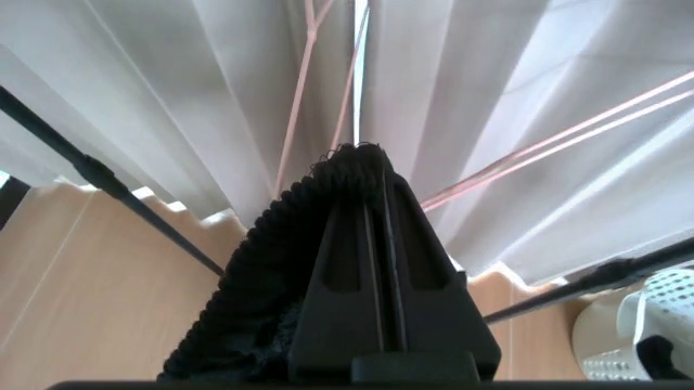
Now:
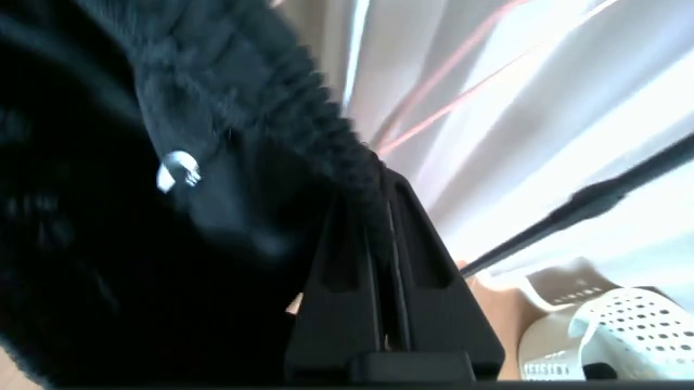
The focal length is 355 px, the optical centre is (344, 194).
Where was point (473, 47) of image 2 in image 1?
[465, 141]
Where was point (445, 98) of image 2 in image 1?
[447, 175]
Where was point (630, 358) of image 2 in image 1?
[681, 325]
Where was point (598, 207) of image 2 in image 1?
[627, 283]
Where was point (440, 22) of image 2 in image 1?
[426, 119]
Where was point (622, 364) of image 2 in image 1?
[675, 333]
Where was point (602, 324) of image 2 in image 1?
[645, 300]
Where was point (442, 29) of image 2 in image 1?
[430, 125]
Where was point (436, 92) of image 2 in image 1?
[438, 171]
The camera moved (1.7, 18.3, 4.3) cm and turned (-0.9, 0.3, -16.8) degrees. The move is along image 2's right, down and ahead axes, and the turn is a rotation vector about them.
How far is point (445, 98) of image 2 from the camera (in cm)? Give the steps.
Same point in image 1: (447, 175)
Lens distortion: small
With the camera's turn undone = (447, 175) rotated by (0.9, -0.3, 16.8) degrees = (447, 200)
Shift in y = 200 - 98 = 102 px
Pixels from centre = 200 - 194 = 6 px
Depth = (focal length * move down - pixels from centre * move ahead) / shift = (355 * 18.3 - 6 * 4.3) / 102 = (6496.5 - 25.8) / 102 = 6470.7 / 102 = 63.4 cm
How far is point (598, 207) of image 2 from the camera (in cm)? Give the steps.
Same point in image 1: (627, 283)
Lens distortion: small
With the camera's turn undone = (627, 283) rotated by (0.9, -0.3, 16.8) degrees = (586, 354)
Shift in y = 354 - 207 = 147 px
Pixels from centre = 354 - 194 = 160 px
Depth = (focal length * move down - pixels from centre * move ahead) / shift = (355 * 18.3 - 160 * 4.3) / 147 = (6496.5 - 688) / 147 = 5808.5 / 147 = 39.5 cm
